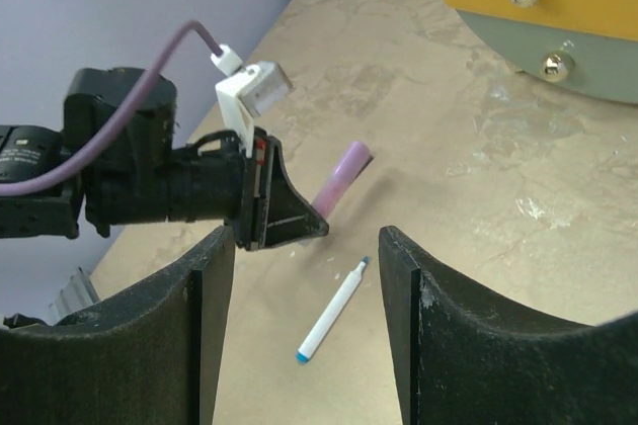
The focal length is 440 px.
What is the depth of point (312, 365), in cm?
38.7
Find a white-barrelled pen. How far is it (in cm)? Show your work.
Position in the image: (342, 295)
Endpoints: (299, 361), (368, 258)
Span in the image = √((368 − 299)² + (361 − 258)²) = 124 px
Real span ≈ 11.2 cm
Depth = focal length × real span ÷ span in the image = 440 × 11.2 ÷ 124 = 39.7 cm
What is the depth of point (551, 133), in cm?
36.3
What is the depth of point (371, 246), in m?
0.418
